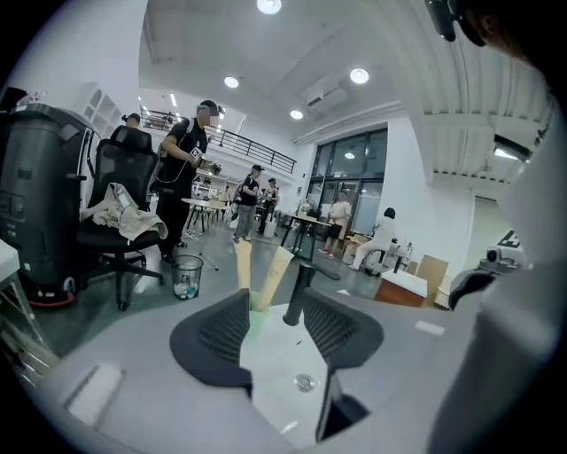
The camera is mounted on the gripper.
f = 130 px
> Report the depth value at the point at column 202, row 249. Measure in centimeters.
167.4 cm
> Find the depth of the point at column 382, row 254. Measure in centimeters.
217.5 cm
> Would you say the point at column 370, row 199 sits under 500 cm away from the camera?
yes
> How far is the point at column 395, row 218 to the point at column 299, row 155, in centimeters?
535.3 cm
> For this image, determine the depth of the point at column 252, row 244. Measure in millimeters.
2571 mm
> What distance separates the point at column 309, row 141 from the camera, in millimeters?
5906 mm
